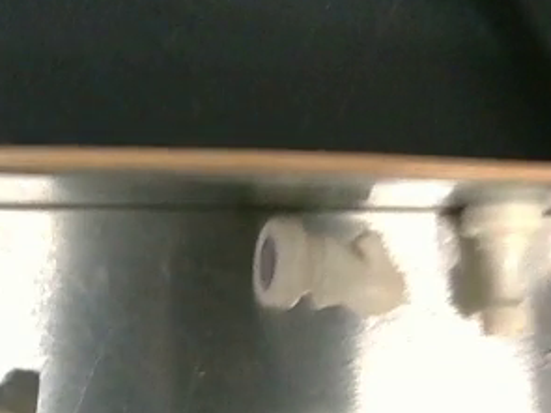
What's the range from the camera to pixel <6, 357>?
Roughly 14.8 centimetres
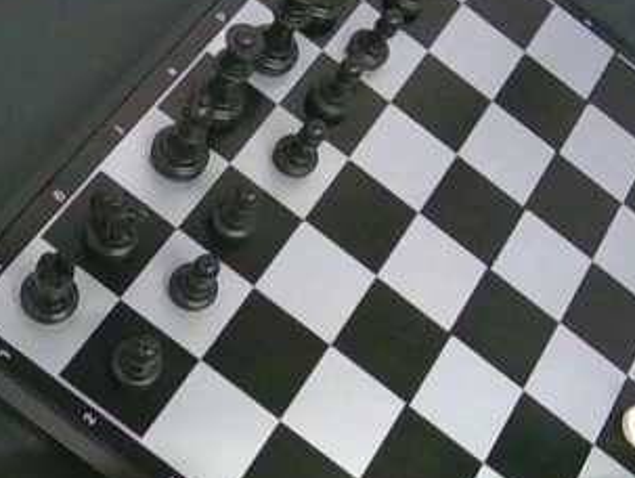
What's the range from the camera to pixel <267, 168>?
Roughly 28.9 centimetres
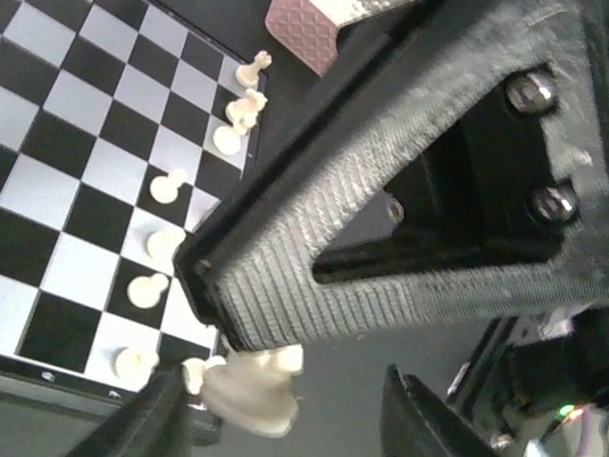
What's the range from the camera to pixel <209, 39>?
Roughly 38.3 centimetres
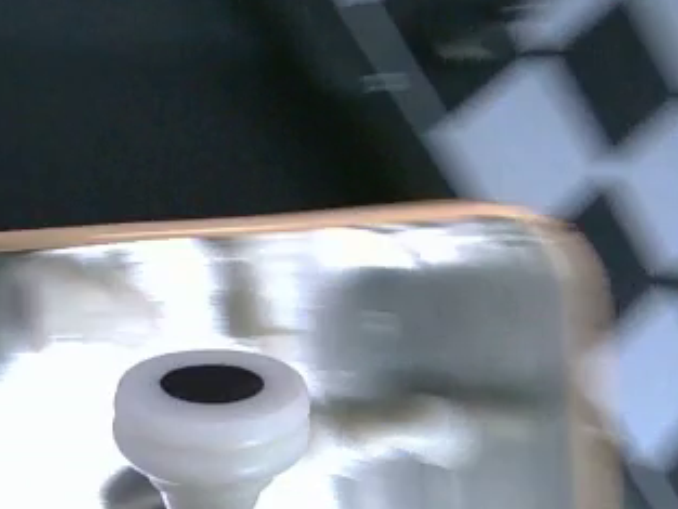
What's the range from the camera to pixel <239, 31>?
Roughly 18.4 centimetres
